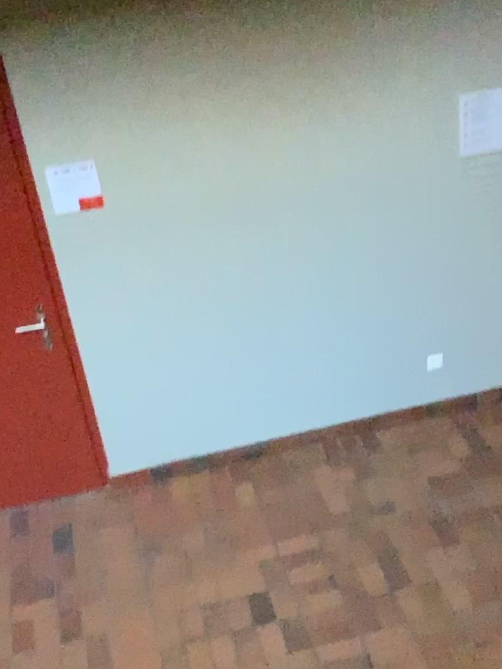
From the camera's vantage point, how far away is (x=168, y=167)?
4.63 m

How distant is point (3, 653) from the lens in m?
4.36

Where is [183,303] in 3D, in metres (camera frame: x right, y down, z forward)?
(-0.32, -0.14, 4.94)

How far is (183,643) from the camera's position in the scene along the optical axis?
4271 millimetres

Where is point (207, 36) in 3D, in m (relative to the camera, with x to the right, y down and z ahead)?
(-0.17, -1.22, 4.40)

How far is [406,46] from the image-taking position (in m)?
4.60

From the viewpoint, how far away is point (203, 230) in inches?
189

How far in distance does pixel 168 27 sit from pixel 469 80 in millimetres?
1372

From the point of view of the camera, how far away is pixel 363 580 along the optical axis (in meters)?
4.47

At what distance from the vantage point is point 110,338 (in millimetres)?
4949

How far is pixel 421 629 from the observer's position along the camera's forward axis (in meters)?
4.16

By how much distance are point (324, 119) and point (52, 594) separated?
246cm

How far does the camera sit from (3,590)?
4.73 metres

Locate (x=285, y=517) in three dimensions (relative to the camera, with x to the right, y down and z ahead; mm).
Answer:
(165, 881, 4937)
